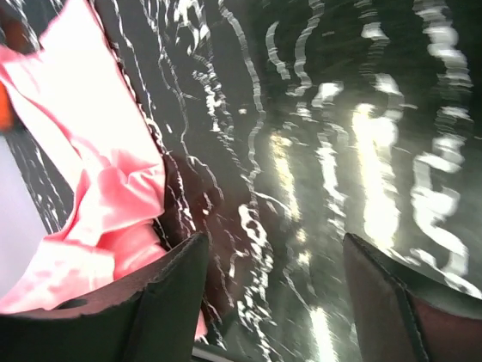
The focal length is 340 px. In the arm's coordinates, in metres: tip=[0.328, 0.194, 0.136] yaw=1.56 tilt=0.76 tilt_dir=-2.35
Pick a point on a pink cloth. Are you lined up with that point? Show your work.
Pink cloth: pixel (73, 101)
Spot straight below the gripper: (373, 172)
Error right in the image ≈ -0.389 m
Error up in the image ≈ 0.037 m
Image right, in the arm's axes = (cos(yaw), sin(yaw)) = (cos(1.56), sin(1.56)) = (0.011, 1.000)
Image up, in the arm's axes = (-sin(yaw), cos(yaw)) = (-1.000, 0.011)
Move = error right · image right + error up · image up = -0.389 · (0.011, 1.000) + 0.037 · (-1.000, 0.011) = (-0.041, -0.389) m
New position = tip + move = (0.328, 0.194) + (-0.041, -0.389) = (0.287, -0.195) m
Distance to move = √((-0.041)² + (-0.389)²) = 0.391 m
Lined up (within 0.02 m)? 0.391 ≥ 0.02, so no
